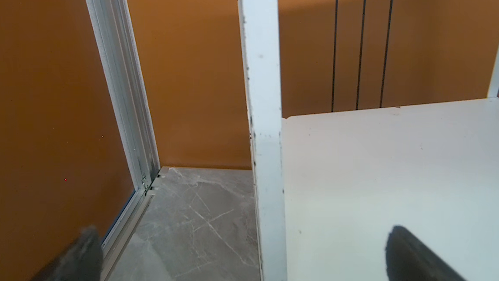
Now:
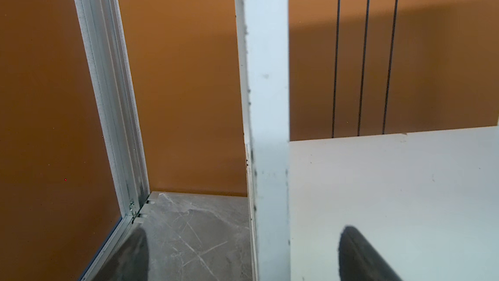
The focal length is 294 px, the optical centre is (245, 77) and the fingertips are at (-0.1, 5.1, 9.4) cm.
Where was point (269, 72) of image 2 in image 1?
[263, 53]
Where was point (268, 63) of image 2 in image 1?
[262, 46]
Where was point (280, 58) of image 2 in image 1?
[273, 43]
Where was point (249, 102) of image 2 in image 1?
[248, 78]
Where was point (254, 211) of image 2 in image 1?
[256, 184]
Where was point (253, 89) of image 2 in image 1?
[251, 67]
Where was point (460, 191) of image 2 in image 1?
[445, 157]
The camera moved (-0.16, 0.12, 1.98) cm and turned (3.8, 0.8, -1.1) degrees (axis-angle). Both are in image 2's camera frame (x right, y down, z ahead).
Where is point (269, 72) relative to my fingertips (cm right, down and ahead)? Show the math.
Same point in image 1: (263, 53)
Lens distortion: small
Without the rotation = (263, 53) rotated by (-3.8, -0.8, 1.1) degrees = (259, 73)
Disparity in x = 259 - 269 = -10 px
Pixels from centre = 259 - 245 = 14 px
Depth = (focal length * move right - pixels from centre * move ahead) / disparity = (294 * (-0.16) - 14 * 1.98) / (-10) = (-47.04 - 27.72) / (-10) = -74.76 / (-10) = 7.5 cm
Right of the camera = (x - centre x) * depth / focal length = (269 - 245) * 7.5 / 294 = 0.6 cm
Down from the camera = (y - centre y) * depth / focal length = (72 - 77) * 7.5 / 294 = -0.1 cm
From the fingertips = (right, down, depth) - fingertips = (0.6, -0.1, 7.5) - (-0.1, 5.1, 9.4) = (0.7, -5.2, -1.9) cm
Is that point where the fingertips would close? no
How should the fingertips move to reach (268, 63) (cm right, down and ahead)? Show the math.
Same point in image 1: (262, 46)
Lens distortion: small
Without the rotation = (262, 46) rotated by (-3.8, -0.8, 1.1) degrees = (258, 66)
Disparity in x = 258 - 268 = -10 px
Pixels from centre = 258 - 245 = 13 px
Depth = (focal length * move right - pixels from centre * move ahead) / disparity = (294 * (-0.16) - 13 * 1.98) / (-10) = (-47.04 - 25.74) / (-10) = -72.78 / (-10) = 7.3 cm
Right of the camera = (x - centre x) * depth / focal length = (268 - 245) * 7.3 / 294 = 0.6 cm
Down from the camera = (y - centre y) * depth / focal length = (63 - 77) * 7.3 / 294 = -0.3 cm
From the fingertips = (right, down, depth) - fingertips = (0.6, -0.3, 7.3) - (-0.1, 5.1, 9.4) = (0.7, -5.4, -2.1) cm
Is that point where the fingertips would close? no
